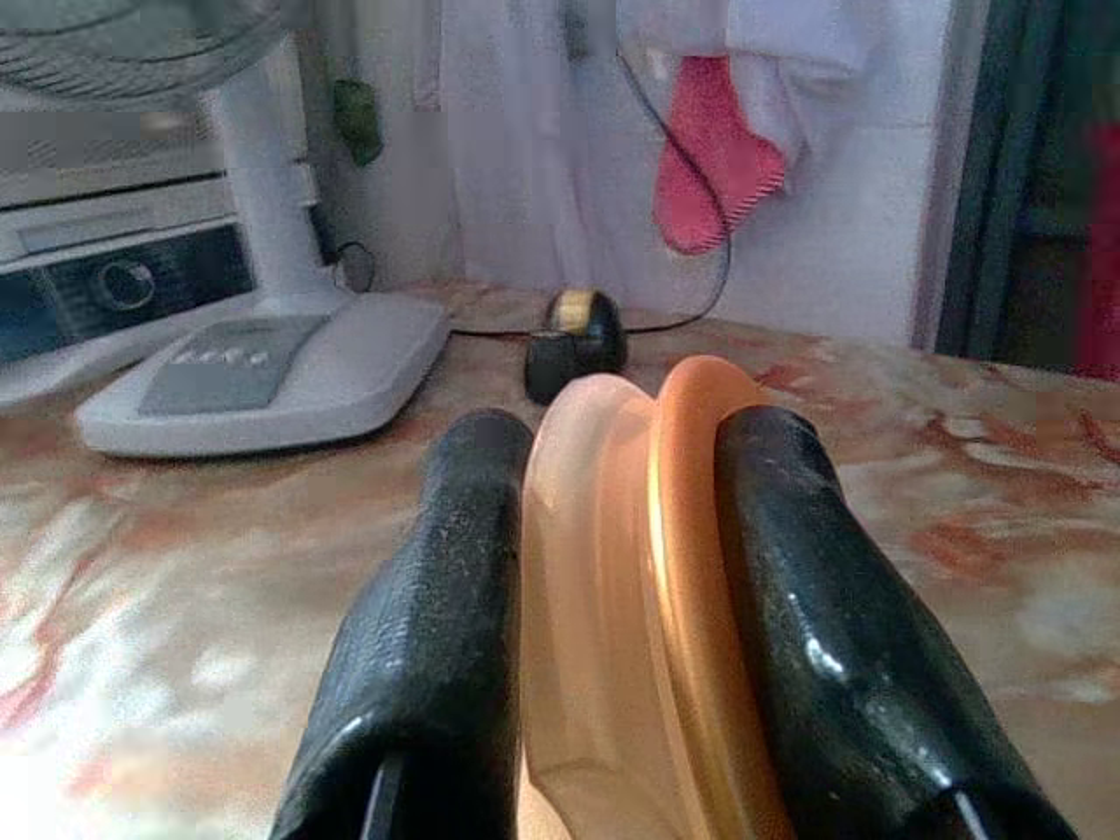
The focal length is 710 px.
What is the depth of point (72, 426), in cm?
54.0
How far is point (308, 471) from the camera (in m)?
0.45
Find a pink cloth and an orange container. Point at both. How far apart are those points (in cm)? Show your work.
Pink cloth: pixel (716, 147), depth ≈ 61.9 cm
Orange container: pixel (657, 580), depth ≈ 7.4 cm
Gap in the image plane ≈ 28.4 cm
Depth gap = 61.9 - 7.4 = 54.5 cm
Total distance = √(gap in the image plane² + depth gap²) = √(28.4² + 54.5²) = 61.5 cm
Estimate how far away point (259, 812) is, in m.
0.24
